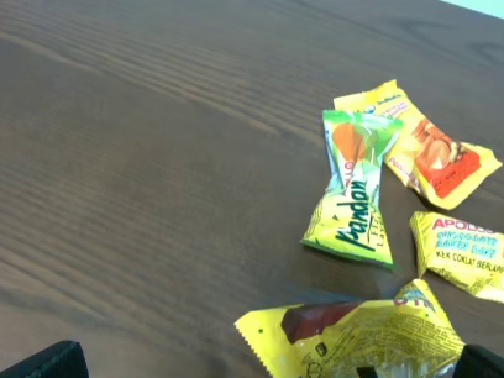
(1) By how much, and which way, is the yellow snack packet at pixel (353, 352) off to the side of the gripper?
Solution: 4.0cm right, more or less.
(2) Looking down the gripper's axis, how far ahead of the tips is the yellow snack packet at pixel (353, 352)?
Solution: Around 6.6cm forward.
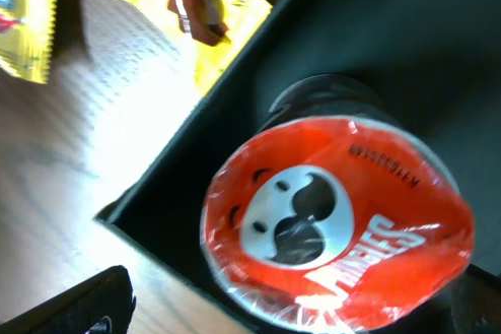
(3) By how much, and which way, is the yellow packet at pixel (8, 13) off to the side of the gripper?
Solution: 13.3cm left, more or less.
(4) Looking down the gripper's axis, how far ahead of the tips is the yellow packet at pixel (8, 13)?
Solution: Around 9.9cm forward.
